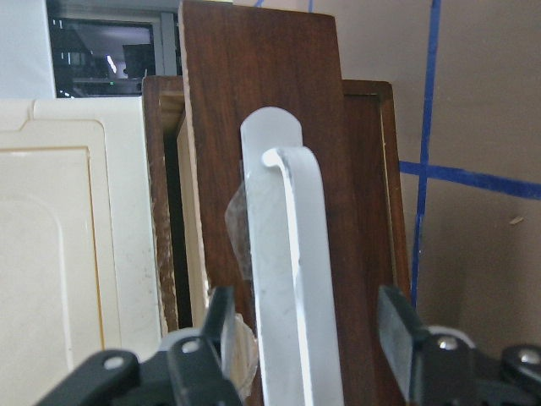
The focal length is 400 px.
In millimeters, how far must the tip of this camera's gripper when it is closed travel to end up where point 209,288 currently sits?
43

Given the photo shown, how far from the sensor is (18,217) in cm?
26.5

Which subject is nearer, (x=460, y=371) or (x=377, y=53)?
(x=460, y=371)

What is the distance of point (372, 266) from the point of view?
33.0 centimetres

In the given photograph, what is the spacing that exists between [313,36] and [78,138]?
18.1cm

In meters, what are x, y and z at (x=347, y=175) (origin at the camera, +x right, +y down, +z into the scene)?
(0.035, -0.013, 0.197)

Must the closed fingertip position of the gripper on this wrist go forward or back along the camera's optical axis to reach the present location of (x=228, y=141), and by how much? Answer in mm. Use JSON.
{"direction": "forward", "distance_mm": 19}

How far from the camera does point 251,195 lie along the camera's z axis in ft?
0.573

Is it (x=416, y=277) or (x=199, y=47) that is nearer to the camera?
(x=199, y=47)

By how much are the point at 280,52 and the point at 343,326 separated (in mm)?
136

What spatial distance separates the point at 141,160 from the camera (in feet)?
0.940

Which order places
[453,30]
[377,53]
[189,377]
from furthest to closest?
[377,53] > [453,30] > [189,377]

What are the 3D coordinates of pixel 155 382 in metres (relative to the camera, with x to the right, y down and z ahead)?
(-0.031, 0.045, 0.099)

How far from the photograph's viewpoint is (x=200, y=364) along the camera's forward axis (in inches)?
3.75

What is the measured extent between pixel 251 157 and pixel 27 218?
184 millimetres

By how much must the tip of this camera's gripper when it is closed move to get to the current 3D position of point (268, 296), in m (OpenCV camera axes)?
(-0.015, 0.003, 0.013)

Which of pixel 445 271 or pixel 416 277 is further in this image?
pixel 416 277

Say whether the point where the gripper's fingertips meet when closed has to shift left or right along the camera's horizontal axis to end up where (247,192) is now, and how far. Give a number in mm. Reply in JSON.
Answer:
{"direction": "left", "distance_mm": 25}

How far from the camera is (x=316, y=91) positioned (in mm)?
194

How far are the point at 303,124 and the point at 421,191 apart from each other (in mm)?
168

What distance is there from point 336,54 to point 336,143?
46 mm

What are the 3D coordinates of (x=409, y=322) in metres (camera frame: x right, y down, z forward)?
(0.040, 0.037, 0.119)

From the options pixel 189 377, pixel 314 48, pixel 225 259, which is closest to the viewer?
pixel 189 377

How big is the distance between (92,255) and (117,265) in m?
0.018

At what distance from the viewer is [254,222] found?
6.83 inches

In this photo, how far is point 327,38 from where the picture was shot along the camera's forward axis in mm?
198

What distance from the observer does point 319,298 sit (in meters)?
0.151
